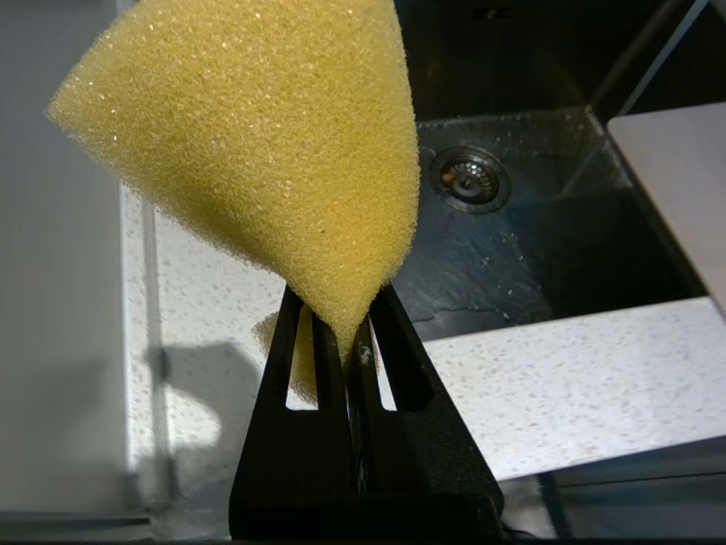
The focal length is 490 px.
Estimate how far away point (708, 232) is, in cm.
43.6
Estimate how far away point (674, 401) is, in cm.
35.2
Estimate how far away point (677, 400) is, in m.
0.353
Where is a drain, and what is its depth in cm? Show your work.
Position in the image: (467, 172)
Edge pixels: (429, 169), (509, 189)
Span in pixels = sqrt((509 - 429)^2 + (189 - 169)^2) = 82 px
Physical span: about 11.8 cm
Depth = focal length * physical span / span in pixels = 490 * 11.8 / 82 = 70.5 cm
